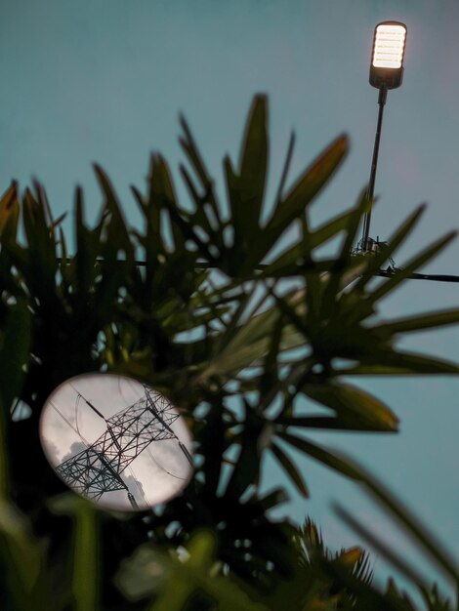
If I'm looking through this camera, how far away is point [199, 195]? About 5.4 ft
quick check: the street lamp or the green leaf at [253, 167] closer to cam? The green leaf
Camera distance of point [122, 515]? About 4.9 ft
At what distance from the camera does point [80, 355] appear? About 5.3 ft
